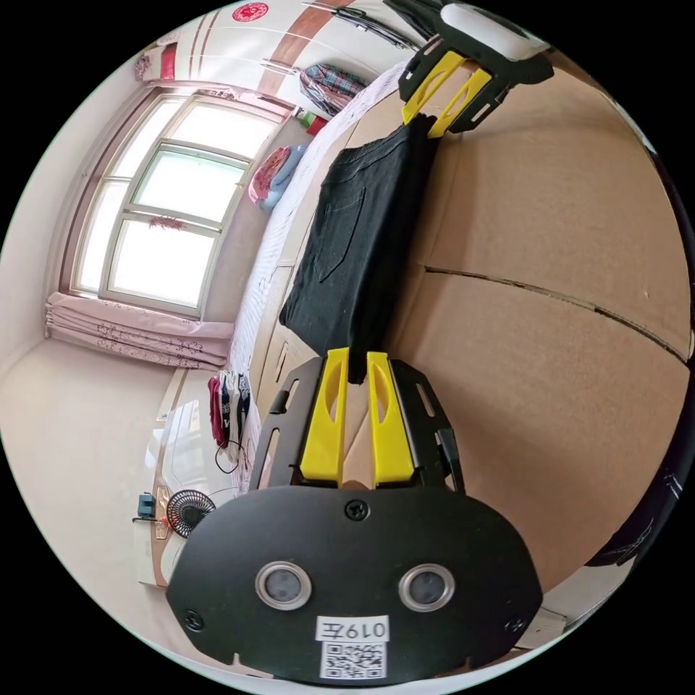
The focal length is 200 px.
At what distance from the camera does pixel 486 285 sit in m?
0.153

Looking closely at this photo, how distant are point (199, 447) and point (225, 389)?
0.652 m

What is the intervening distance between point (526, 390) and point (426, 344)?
0.344 feet

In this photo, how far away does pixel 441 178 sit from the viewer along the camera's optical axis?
18.7 cm

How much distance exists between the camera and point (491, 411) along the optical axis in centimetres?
13.9

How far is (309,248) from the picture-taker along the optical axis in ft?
1.282

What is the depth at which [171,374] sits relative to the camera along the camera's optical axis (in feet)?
5.865

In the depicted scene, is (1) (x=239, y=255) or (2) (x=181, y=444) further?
(1) (x=239, y=255)

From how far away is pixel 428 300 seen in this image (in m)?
0.204

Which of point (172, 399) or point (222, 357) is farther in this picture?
point (222, 357)

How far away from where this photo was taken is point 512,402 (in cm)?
12.6

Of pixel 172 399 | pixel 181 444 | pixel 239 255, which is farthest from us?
pixel 239 255

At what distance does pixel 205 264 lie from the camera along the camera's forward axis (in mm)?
2107

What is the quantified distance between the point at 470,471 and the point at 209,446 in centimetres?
159.9

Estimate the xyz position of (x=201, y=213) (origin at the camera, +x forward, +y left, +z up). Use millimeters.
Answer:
(1821, 1893, 1774)

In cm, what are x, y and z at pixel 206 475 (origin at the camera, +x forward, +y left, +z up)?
(93.9, 88.5, -75.4)

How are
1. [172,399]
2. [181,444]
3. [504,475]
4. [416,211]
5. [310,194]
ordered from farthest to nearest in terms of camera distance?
[172,399], [181,444], [310,194], [416,211], [504,475]

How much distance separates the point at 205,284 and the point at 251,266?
616mm

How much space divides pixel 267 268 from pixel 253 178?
1.339 meters

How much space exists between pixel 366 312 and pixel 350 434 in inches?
6.29

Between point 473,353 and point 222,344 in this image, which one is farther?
point 222,344

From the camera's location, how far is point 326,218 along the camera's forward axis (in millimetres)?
348

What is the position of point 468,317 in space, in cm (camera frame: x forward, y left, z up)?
(16.7, -10.8, 3.2)
